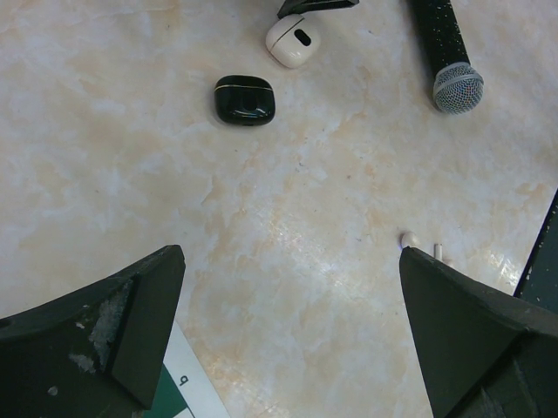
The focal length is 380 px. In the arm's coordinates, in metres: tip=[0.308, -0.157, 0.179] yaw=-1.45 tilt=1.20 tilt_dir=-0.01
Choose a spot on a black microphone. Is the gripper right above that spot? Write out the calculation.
Black microphone: pixel (458, 80)
Spot straight below the gripper: (225, 292)
Offset right in the picture ≈ 0.224 m
Offset up in the picture ≈ 0.219 m
Picture right, in the arm's axes = (cos(yaw), sin(yaw)) = (cos(-1.45), sin(-1.45)) = (0.121, -0.993)
Picture up, in the arm's axes = (-sin(yaw), cos(yaw)) = (0.993, 0.121)
Move = offset right × picture right + offset up × picture up = 0.224 × (0.121, -0.993) + 0.219 × (0.993, 0.121) = (0.245, -0.196) m
New position = tip + move = (0.308, -0.157) + (0.245, -0.196) = (0.553, -0.353) m
Length of the move = √(0.245² + (-0.196)²) = 0.314 m
Lined up (within 0.02 m)? 0.314 ≥ 0.02, so no
